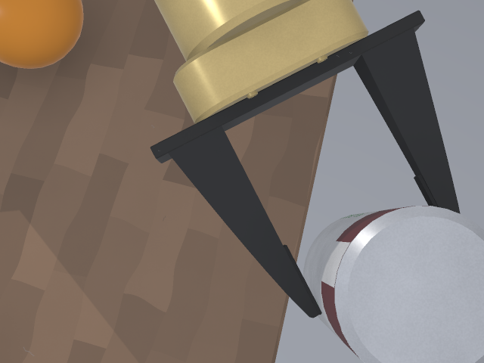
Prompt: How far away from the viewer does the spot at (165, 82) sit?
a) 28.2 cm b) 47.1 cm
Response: b) 47.1 cm

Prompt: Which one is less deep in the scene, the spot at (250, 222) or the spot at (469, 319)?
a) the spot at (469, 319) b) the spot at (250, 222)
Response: a) the spot at (469, 319)

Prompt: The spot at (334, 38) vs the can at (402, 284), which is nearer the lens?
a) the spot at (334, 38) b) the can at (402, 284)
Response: b) the can at (402, 284)

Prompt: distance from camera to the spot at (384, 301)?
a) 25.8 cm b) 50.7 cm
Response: a) 25.8 cm

